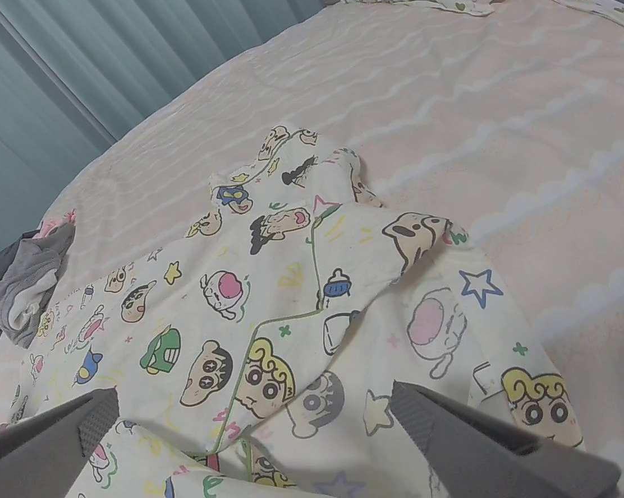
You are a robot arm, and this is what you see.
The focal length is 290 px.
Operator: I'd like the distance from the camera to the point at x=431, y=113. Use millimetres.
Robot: approximately 278 millimetres
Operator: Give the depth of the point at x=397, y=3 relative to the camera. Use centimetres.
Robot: approximately 61.6 centimetres
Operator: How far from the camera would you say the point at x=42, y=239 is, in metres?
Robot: approximately 0.471 metres
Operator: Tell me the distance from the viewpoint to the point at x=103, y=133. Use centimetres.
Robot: approximately 126.6 centimetres
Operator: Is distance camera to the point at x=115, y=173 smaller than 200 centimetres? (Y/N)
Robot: Y
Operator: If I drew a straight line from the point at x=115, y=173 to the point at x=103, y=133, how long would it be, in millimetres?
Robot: approximately 873 millimetres
